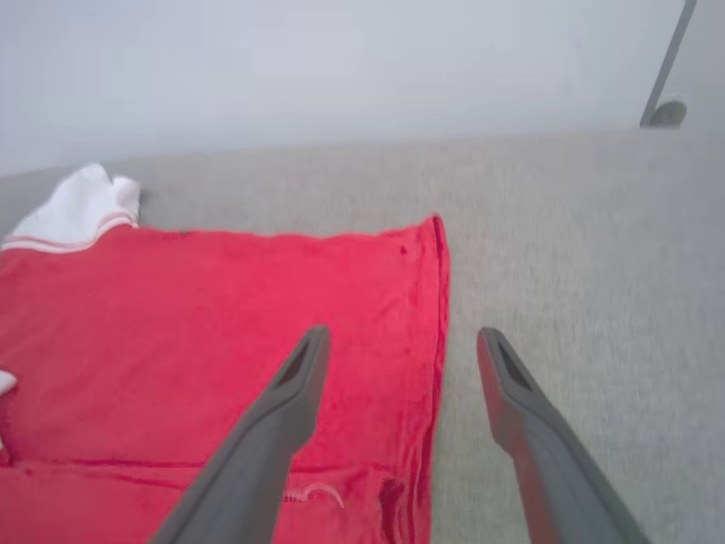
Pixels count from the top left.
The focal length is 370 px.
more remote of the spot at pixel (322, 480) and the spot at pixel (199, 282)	The spot at pixel (199, 282).
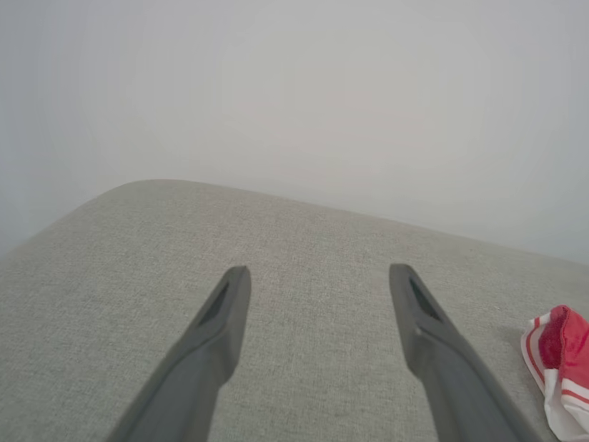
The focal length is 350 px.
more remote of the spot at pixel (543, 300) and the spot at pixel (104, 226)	The spot at pixel (104, 226).
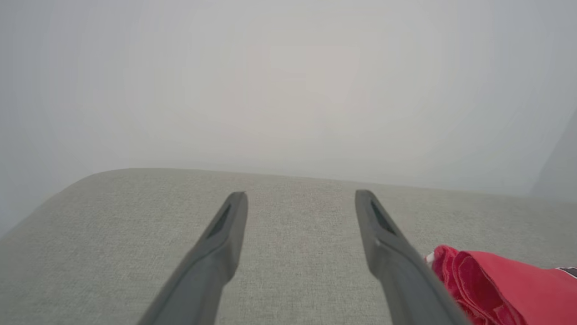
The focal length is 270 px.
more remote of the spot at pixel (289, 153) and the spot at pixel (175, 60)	The spot at pixel (289, 153).
